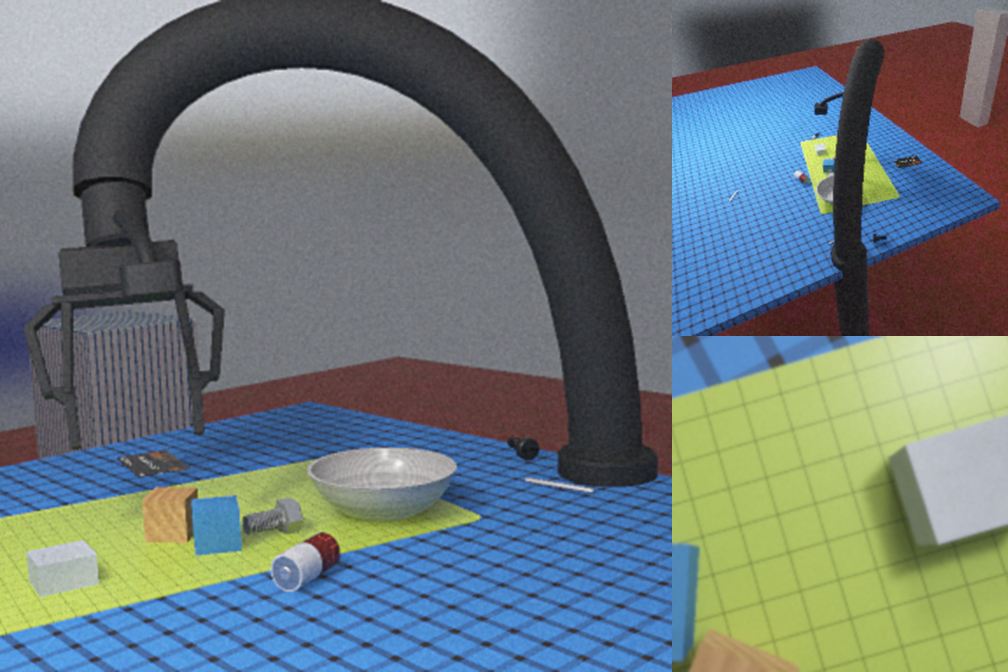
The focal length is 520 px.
From where the picture was taken, pixel (927, 567) is about 7.9 inches away.
From the lens, pixel (722, 484) is about 7.6 inches away.
Pixel (844, 336) sits 8.2 inches from the camera.
The scene depth at pixel (931, 558) is 8.0 inches.
